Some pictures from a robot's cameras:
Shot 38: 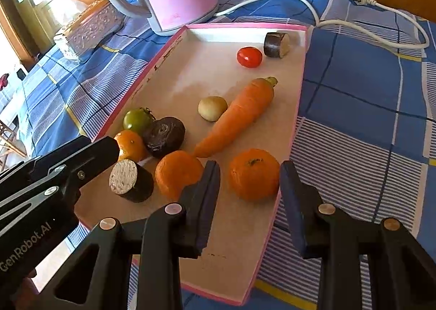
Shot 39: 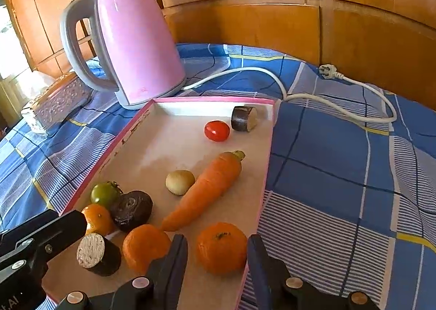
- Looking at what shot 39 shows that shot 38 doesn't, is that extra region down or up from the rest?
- up
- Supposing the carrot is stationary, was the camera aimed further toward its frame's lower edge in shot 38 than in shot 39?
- yes
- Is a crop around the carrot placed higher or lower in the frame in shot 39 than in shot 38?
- lower
